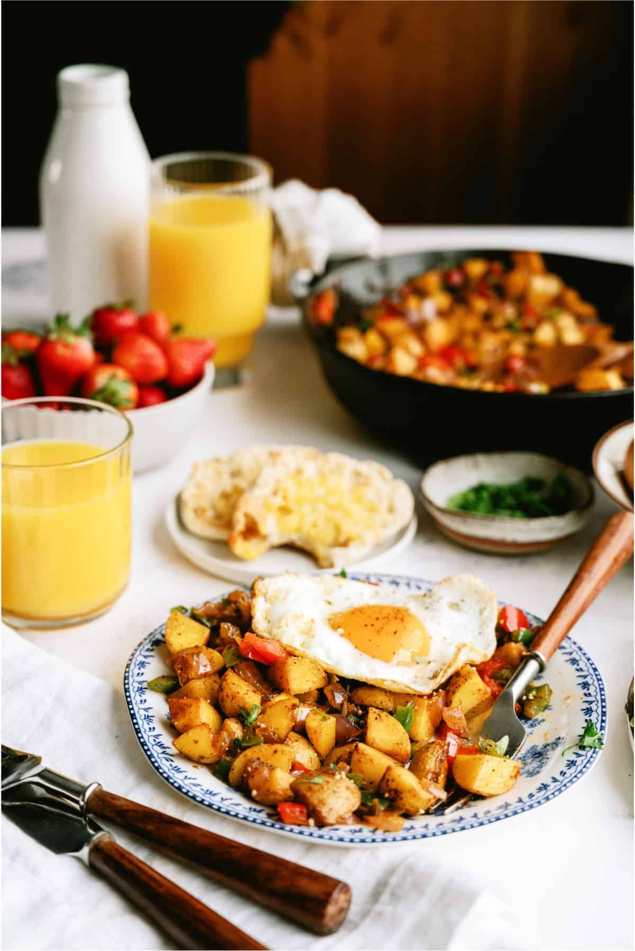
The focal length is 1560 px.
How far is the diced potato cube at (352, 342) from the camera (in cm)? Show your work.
Endpoints: (353, 327), (353, 359)
Physical size ≈ 2.2 cm
Apparent size = 359 - 327 = 32 px
Distance = focal length * physical size / apparent size = 1560 * 2.2 / 32 = 107.3 cm
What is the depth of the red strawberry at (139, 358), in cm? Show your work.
Endpoints: (119, 339), (165, 378)
Physical size ≈ 3.7 cm
Apparent size = sqrt((165 - 119)^2 + (378 - 339)^2) = 60 px
Distance = focal length * physical size / apparent size = 1560 * 3.7 / 60 = 96.2 cm
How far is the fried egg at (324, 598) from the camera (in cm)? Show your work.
Endpoints: (252, 629), (496, 632)
Physical size ≈ 11.8 cm
Apparent size = sqrt((496 - 252)^2 + (632 - 629)^2) = 244 px
Distance = focal length * physical size / apparent size = 1560 * 11.8 / 244 = 75.4 cm
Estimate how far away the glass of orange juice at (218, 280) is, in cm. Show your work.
Endpoints: (218, 152), (218, 380)
Physical size ≈ 16.5 cm
Apparent size = 380 - 152 = 228 px
Distance = focal length * physical size / apparent size = 1560 * 16.5 / 228 = 112.9 cm
